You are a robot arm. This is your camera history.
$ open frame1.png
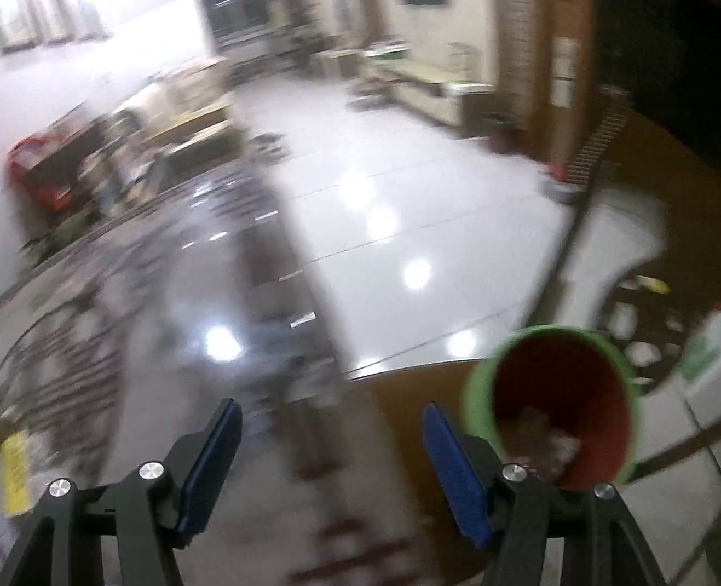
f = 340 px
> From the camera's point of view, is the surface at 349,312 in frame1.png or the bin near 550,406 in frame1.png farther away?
The surface at 349,312 in frame1.png
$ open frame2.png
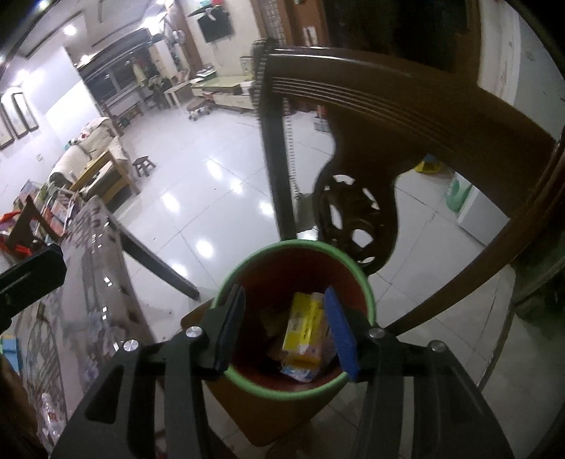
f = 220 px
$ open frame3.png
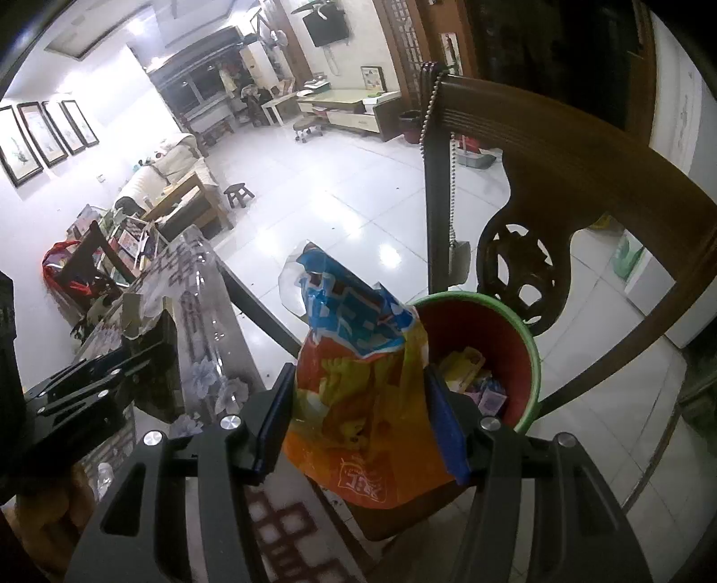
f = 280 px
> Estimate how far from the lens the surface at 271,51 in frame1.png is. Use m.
4.69 m
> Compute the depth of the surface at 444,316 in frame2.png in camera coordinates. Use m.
0.76 m
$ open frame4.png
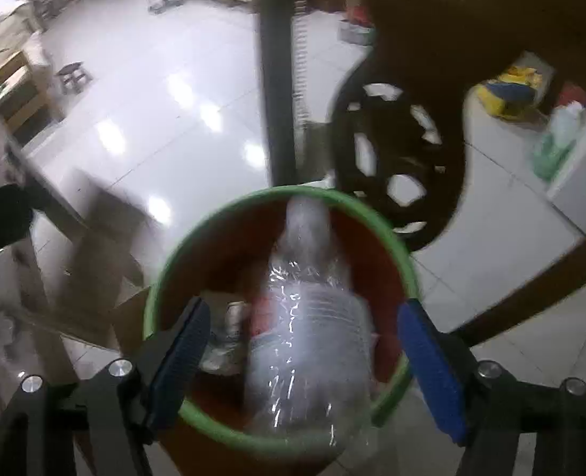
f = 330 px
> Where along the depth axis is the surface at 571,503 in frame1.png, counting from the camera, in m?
0.06 m
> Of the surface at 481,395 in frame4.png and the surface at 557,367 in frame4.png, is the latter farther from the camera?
Yep
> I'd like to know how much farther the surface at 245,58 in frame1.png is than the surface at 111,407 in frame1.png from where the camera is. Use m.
4.28 m
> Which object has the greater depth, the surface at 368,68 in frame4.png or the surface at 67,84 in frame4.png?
The surface at 67,84 in frame4.png
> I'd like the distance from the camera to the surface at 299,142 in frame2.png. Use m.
1.69 m
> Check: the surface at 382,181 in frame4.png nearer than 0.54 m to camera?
Yep
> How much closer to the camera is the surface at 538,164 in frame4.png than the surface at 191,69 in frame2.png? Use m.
1.88 m
